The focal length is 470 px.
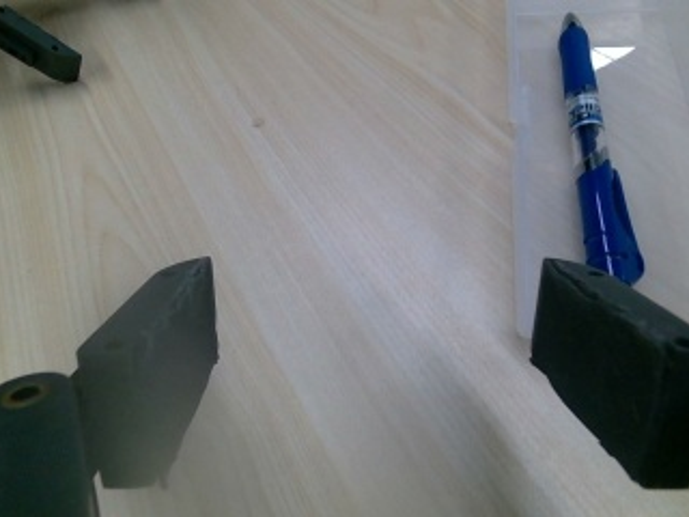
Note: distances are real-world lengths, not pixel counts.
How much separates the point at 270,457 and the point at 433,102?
0.518 ft

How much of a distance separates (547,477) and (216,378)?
103mm

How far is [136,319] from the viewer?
0.073 m

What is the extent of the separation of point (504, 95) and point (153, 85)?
17.4cm

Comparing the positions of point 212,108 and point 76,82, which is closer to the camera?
point 212,108

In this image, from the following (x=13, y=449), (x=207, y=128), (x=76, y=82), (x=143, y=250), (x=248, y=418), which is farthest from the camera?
(x=76, y=82)

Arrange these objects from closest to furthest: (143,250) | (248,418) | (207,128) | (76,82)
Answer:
(248,418), (143,250), (207,128), (76,82)

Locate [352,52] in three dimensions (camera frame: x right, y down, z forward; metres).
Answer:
(0.004, -0.102, 0.232)

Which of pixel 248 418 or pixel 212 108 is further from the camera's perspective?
pixel 212 108

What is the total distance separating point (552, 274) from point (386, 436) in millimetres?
73

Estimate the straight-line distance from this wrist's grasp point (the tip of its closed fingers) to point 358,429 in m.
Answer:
0.053

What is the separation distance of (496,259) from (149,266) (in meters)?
0.130

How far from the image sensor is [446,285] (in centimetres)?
16.1

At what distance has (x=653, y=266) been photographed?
0.508 feet

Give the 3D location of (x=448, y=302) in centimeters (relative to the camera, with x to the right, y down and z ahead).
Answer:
(3.5, 1.5, 15.7)

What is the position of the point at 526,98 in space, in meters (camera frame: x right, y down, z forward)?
(0.078, -0.069, 0.201)

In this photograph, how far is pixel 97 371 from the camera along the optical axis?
64mm

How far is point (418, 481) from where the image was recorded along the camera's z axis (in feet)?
0.430

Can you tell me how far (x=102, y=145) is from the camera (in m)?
0.221

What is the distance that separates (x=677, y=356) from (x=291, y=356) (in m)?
0.111

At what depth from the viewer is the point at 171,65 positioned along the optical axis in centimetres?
24.7

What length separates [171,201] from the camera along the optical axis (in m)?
0.197

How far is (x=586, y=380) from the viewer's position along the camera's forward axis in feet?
0.273

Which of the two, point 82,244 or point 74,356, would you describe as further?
point 82,244

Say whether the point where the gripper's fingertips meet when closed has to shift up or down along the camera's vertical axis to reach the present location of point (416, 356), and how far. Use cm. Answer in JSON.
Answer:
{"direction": "down", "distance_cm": 2.5}

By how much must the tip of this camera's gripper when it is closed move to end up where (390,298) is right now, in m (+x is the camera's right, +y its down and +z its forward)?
(0.009, 0.007, 0.048)

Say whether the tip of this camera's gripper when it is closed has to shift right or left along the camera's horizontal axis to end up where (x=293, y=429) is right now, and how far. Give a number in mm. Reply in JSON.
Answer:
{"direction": "left", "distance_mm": 22}
